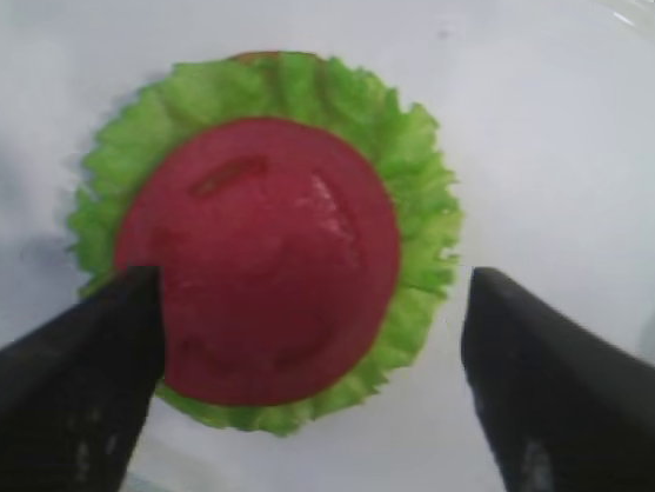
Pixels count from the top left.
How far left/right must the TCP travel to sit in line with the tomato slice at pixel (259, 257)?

That's 15 millimeters left.

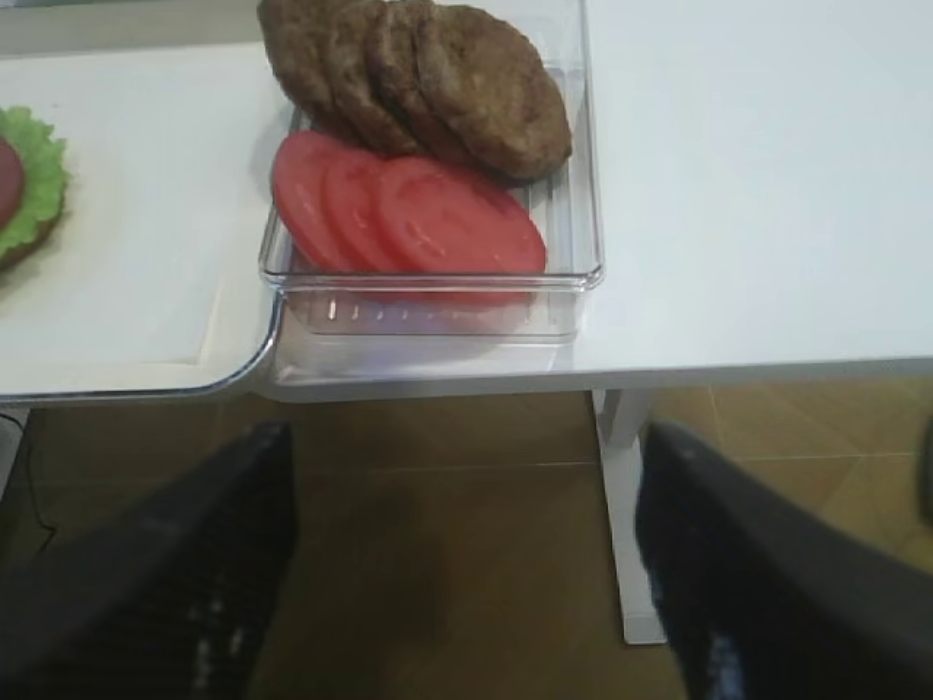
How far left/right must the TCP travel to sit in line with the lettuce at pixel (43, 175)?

That's 202 millimeters left.

